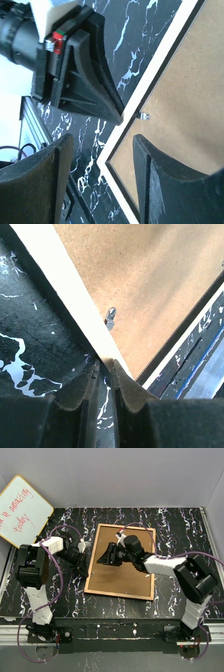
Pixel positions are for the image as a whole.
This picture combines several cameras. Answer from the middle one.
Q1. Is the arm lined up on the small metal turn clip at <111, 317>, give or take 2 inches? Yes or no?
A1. Yes

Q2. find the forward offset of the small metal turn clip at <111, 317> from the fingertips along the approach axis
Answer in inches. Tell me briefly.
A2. About 0.8 inches, forward only.

